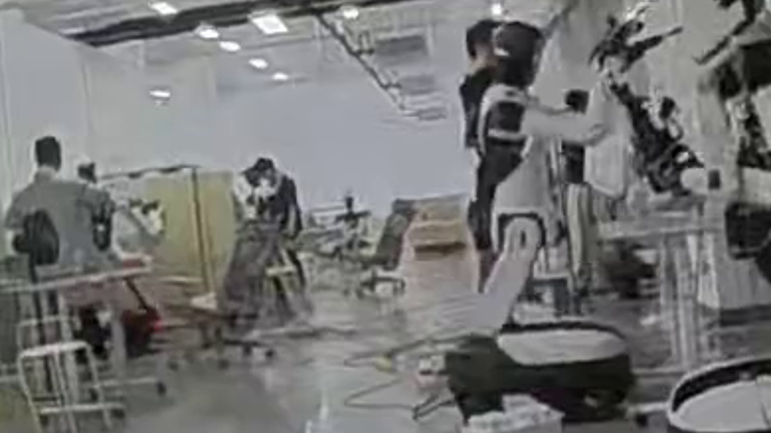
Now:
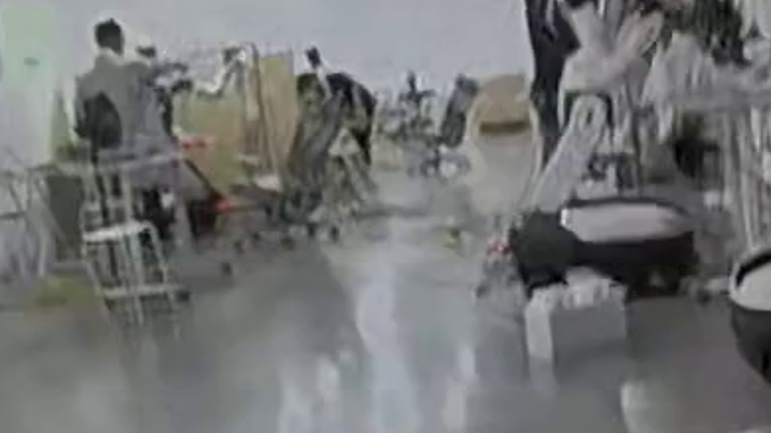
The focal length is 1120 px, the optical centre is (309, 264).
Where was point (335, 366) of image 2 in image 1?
out of view
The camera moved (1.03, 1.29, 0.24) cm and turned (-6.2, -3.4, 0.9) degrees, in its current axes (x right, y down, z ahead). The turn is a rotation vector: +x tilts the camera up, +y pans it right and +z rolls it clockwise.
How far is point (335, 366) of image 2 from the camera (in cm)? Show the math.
Match in image 1: out of view, so can't triangulate
Estimated depth: about 399.8 cm
